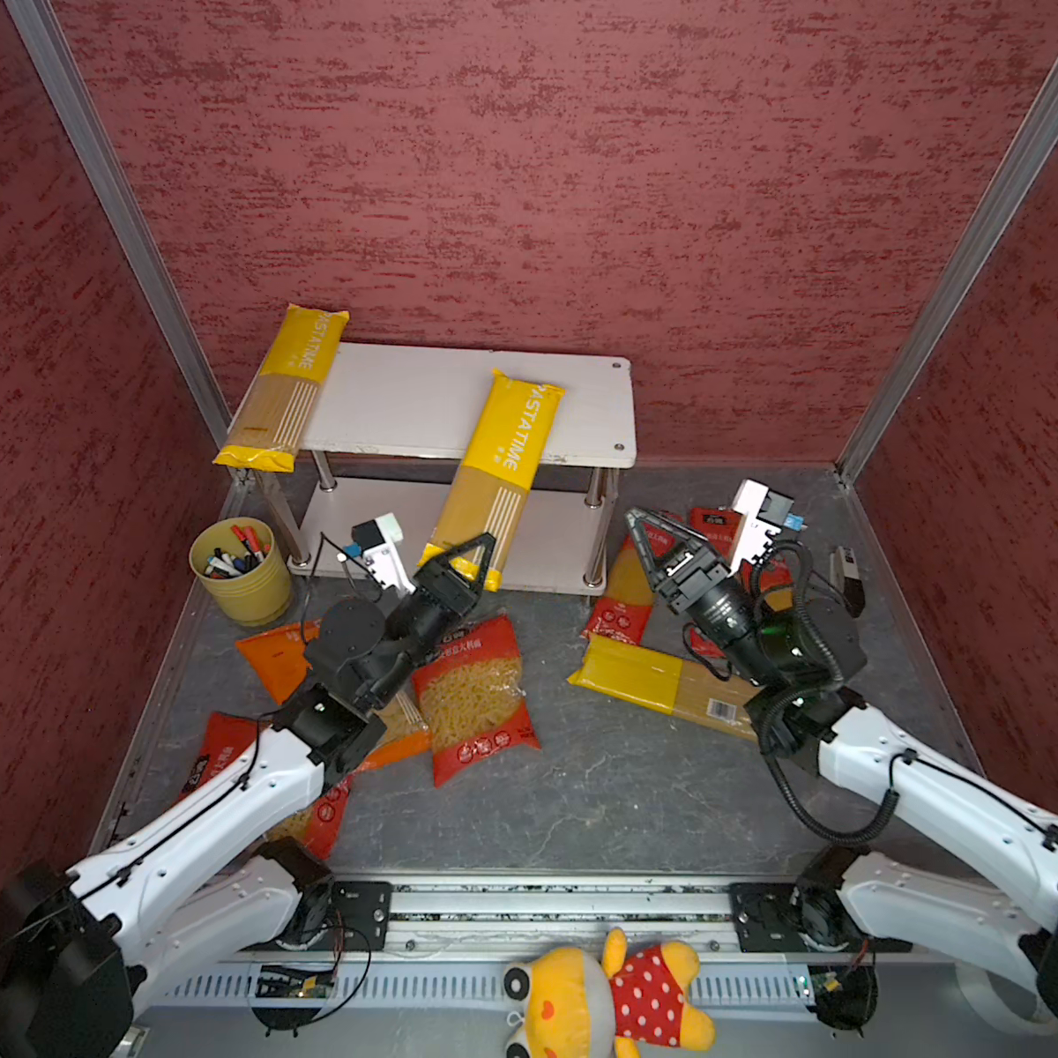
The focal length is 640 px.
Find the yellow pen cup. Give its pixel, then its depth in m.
(239, 561), 0.980 m
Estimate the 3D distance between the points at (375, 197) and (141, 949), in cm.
85.9
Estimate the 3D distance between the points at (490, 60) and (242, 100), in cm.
31.0
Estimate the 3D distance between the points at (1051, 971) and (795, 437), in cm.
93.5
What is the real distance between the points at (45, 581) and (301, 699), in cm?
41.1
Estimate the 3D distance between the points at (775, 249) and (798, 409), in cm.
32.9
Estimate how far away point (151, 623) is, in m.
0.991
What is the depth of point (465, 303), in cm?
98.9
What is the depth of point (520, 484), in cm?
73.0
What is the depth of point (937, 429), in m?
1.023
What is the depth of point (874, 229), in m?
0.914
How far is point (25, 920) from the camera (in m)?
0.404
